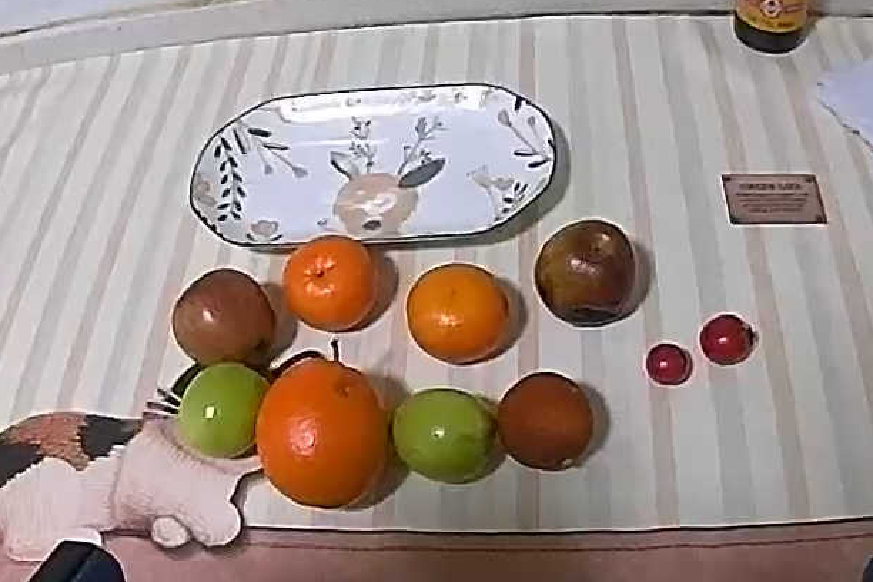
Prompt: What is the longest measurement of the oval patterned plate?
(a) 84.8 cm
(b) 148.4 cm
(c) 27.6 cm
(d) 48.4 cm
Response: c

